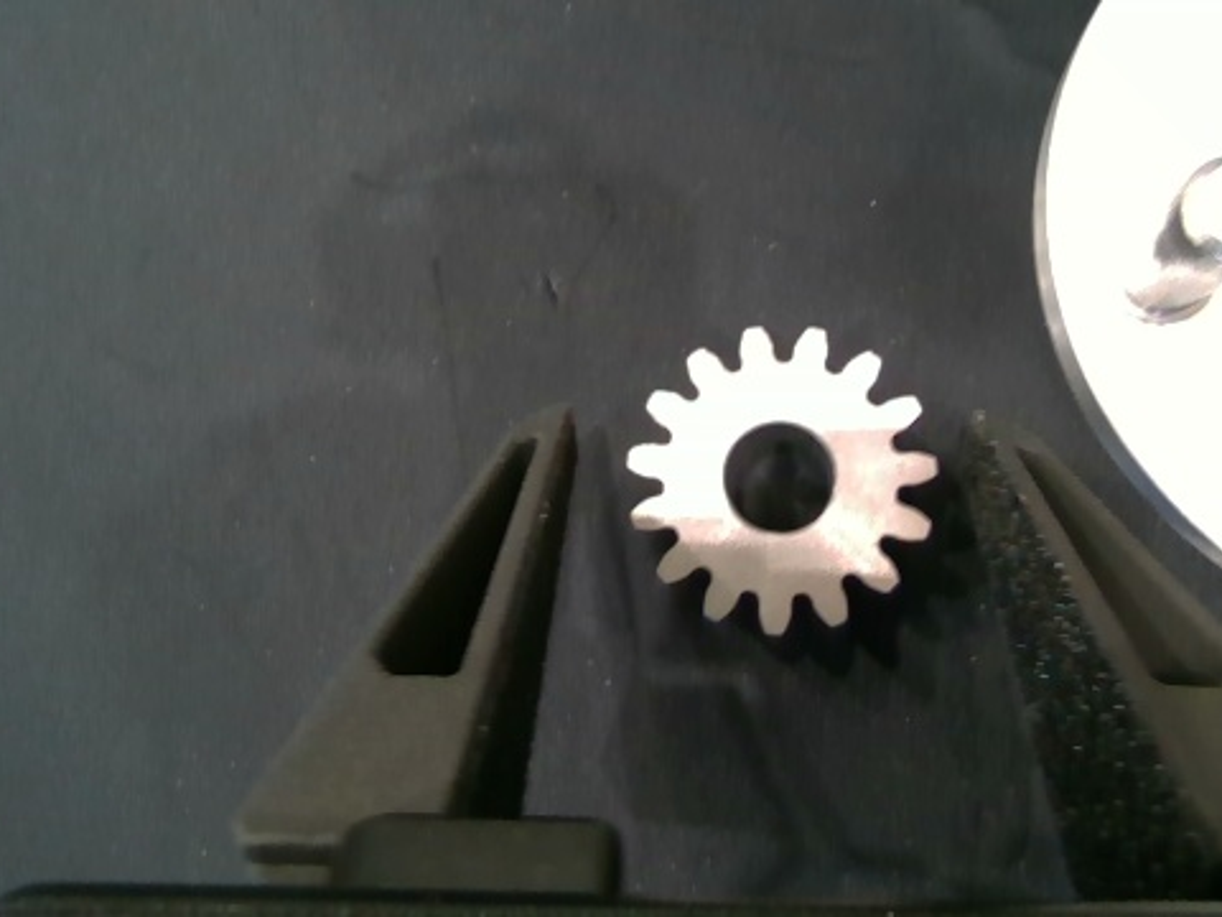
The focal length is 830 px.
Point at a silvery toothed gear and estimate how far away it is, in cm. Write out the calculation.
Location: (805, 398)
Endpoints: (782, 362), (782, 632)
Span in pixels = 632 - 362 = 270 px
Physical span ≈ 3.8 cm
Distance from the camera = focal length · physical span / span in pixels = 830 · 3.8 / 270 = 11.7 cm
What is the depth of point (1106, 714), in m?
0.079
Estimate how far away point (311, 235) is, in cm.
14.8
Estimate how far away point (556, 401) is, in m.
0.142
